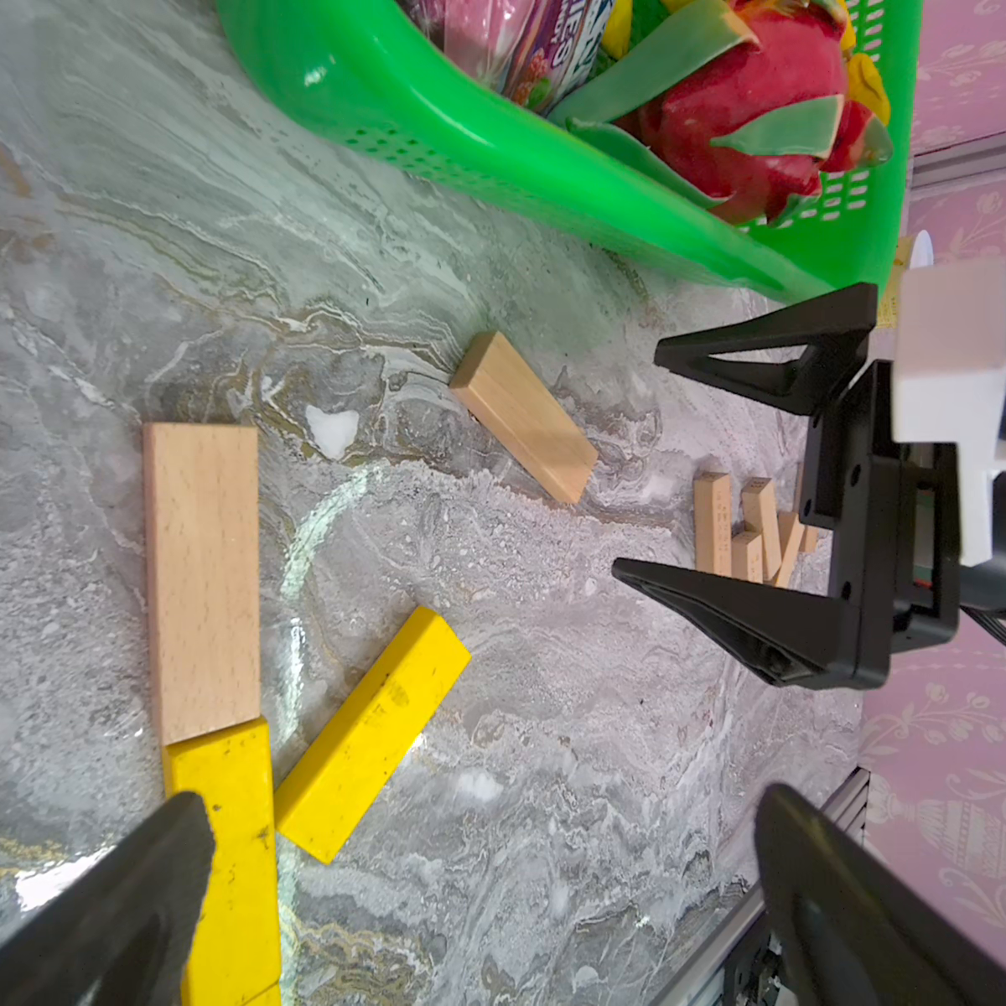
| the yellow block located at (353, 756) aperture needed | 32 mm. |
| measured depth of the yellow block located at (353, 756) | 211 mm. |
